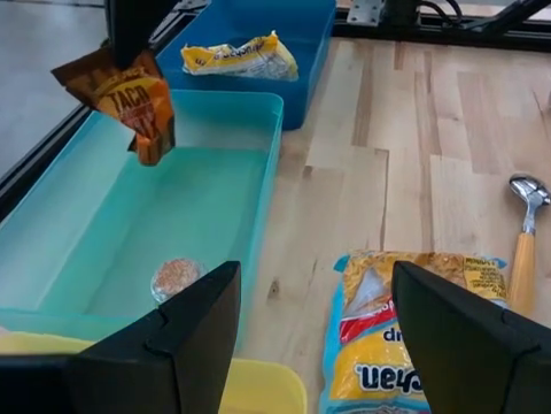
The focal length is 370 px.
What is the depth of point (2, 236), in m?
0.266
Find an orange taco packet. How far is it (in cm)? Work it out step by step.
Location: (127, 93)
Endpoints: (91, 54), (173, 135)
Size in the image = sqrt((173 - 91)^2 + (135 - 54)^2) = 115 px
Physical size: about 9.8 cm
Depth = focal length * physical size / size in the image = 370 * 9.8 / 115 = 31.5 cm
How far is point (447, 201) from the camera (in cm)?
36.2
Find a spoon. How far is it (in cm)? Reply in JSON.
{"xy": [528, 188], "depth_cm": 35.7}
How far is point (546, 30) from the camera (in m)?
0.576
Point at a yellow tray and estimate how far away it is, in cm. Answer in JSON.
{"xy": [265, 390], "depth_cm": 22.2}
